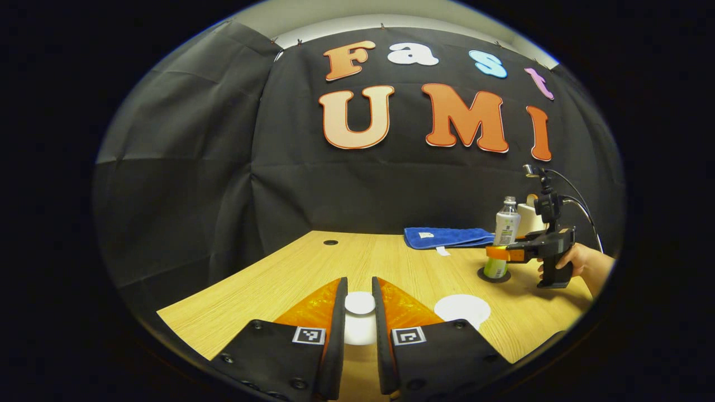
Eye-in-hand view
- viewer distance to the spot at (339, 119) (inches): 25
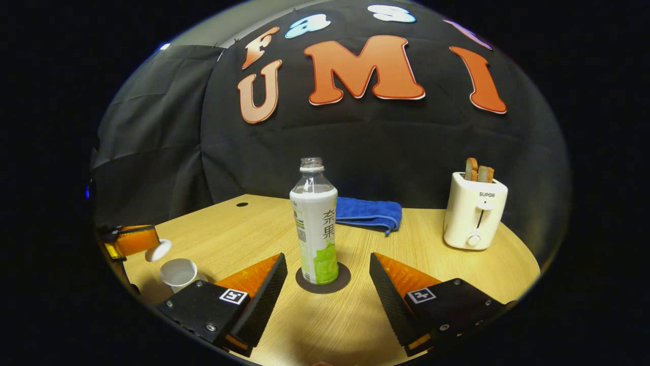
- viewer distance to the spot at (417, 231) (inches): 13
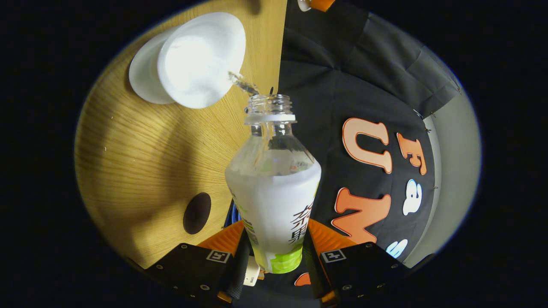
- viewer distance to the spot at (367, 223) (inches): 19
